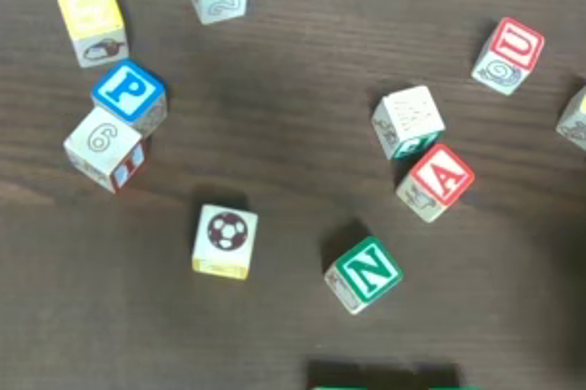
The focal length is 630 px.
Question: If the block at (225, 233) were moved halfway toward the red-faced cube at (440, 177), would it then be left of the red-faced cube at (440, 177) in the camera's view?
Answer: Yes.

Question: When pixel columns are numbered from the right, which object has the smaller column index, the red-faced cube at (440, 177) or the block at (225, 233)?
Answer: The red-faced cube.

